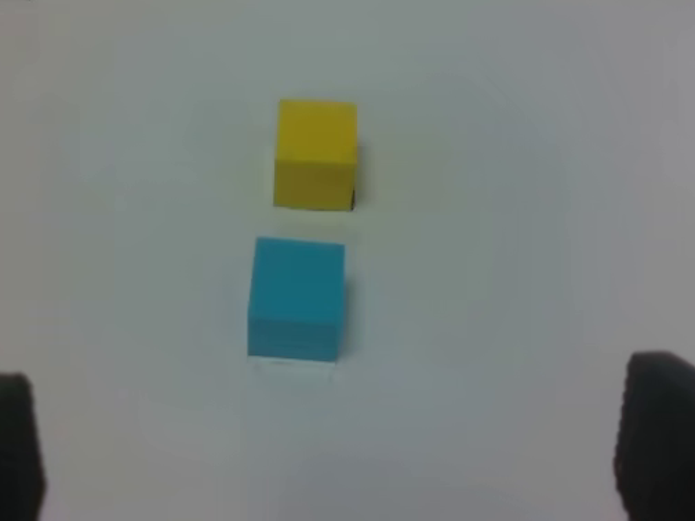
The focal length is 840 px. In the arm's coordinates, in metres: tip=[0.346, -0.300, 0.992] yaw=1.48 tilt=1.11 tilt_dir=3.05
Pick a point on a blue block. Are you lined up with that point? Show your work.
Blue block: at (298, 298)
Where the gripper would land if lowered vertically: below the picture
Error right in the picture: about 0.009 m
Error up in the picture: about 0.149 m
Picture right, in the arm's axes = (cos(yaw), sin(yaw)) = (cos(1.48), sin(1.48)) = (0.091, 0.996)
Picture up, in the arm's axes = (-sin(yaw), cos(yaw)) = (-0.996, 0.091)
Move = error right * picture right + error up * picture up = 0.009 * (0.091, 0.996) + 0.149 * (-0.996, 0.091) = (-0.148, 0.023) m
Target = tip + move = (0.346, -0.300) + (-0.148, 0.023) = (0.198, -0.277) m
Length of the move = sqrt((-0.148)^2 + 0.023^2) = 0.150 m
Lined up (within 0.02 m)? 0.150 >= 0.02, so no
